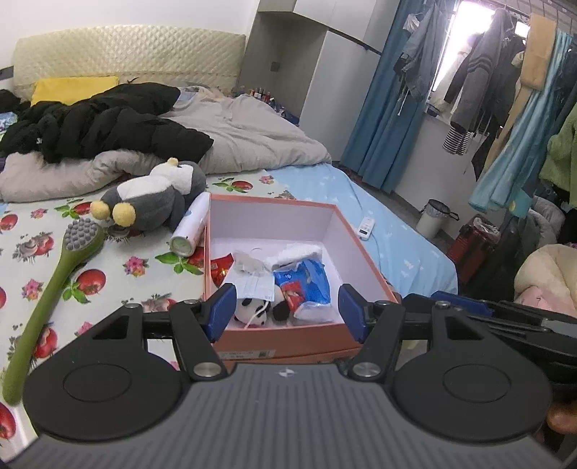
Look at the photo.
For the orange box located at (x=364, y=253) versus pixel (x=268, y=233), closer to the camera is the orange box located at (x=364, y=253).
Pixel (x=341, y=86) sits 2.09 meters from the camera.
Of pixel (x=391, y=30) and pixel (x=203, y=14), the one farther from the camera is pixel (x=391, y=30).
